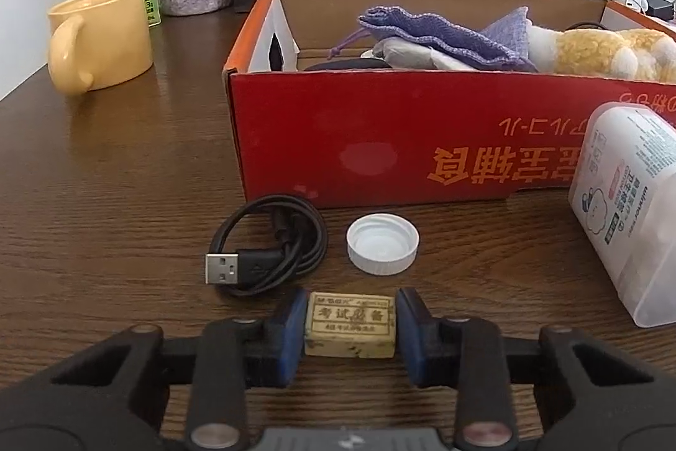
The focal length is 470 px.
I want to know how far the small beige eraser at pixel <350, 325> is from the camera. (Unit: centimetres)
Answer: 14.7 cm
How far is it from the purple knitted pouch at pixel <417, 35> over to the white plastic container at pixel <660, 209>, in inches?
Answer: 5.9 in
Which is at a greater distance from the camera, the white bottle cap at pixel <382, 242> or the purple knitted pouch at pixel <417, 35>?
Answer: the purple knitted pouch
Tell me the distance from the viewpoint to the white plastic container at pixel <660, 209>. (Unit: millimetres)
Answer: 142 mm
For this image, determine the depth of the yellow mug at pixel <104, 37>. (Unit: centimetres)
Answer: 34.2 cm
